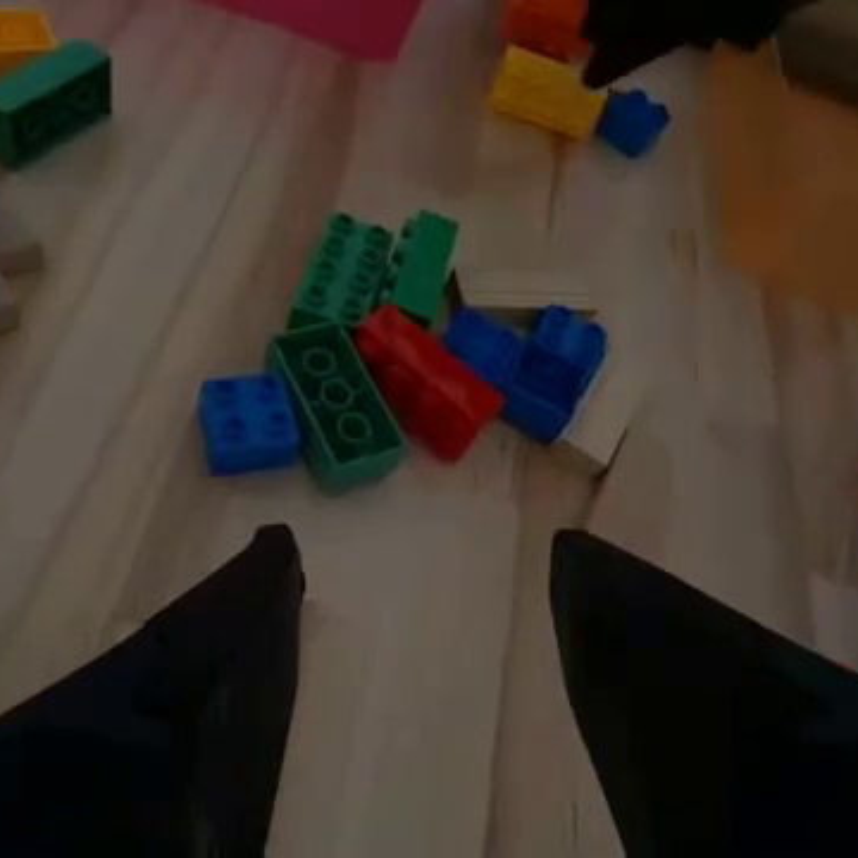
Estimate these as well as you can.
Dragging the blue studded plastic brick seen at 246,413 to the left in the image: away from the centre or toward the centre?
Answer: away from the centre
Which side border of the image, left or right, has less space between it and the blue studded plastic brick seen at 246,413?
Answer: left
